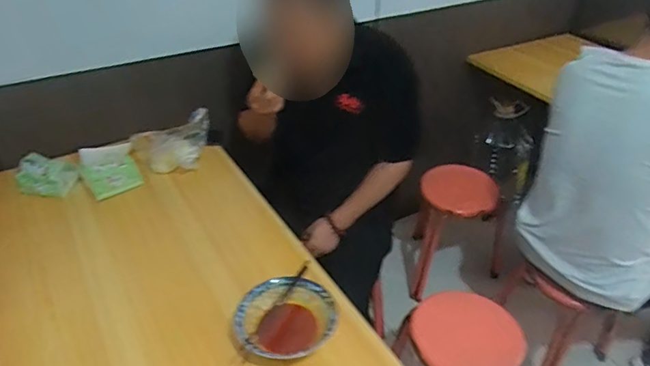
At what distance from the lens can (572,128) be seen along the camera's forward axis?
3.965 ft

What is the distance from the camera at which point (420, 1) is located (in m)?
1.870

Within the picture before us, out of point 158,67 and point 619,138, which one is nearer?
point 619,138

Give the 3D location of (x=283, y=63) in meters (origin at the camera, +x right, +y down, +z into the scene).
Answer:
(-0.094, -0.274, 1.112)

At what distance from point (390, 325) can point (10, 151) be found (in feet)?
4.294

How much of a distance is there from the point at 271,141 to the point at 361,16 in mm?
616

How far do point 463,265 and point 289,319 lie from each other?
1.338m

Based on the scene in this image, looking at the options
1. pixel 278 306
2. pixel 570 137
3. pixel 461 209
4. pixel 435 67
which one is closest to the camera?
pixel 278 306

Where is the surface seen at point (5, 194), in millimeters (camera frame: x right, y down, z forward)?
(-785, 29, 1196)

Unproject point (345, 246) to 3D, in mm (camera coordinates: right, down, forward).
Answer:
(59, 180, 1387)

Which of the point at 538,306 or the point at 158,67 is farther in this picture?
the point at 538,306

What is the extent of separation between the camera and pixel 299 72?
3.841ft

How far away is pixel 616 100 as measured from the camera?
1117 millimetres

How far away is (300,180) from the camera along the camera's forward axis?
1569mm

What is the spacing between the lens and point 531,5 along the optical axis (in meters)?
1.898

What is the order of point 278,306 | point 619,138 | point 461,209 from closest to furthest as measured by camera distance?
point 278,306 → point 619,138 → point 461,209

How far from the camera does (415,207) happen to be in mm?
2122

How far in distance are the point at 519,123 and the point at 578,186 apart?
902 mm

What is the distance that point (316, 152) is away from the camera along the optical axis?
1.480 meters

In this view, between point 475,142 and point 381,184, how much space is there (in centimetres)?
91.3

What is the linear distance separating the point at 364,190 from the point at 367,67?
32.6 cm

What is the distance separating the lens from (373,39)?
1179 mm

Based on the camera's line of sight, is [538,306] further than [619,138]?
Yes
